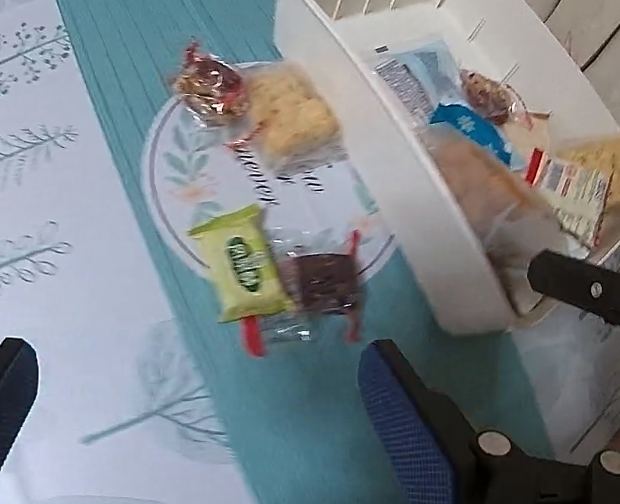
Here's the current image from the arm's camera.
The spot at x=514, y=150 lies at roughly thirty-nine centimetres from the camera.
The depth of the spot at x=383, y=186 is thirty-three centimetres.
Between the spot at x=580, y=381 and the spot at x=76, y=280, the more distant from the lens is the spot at x=580, y=381.
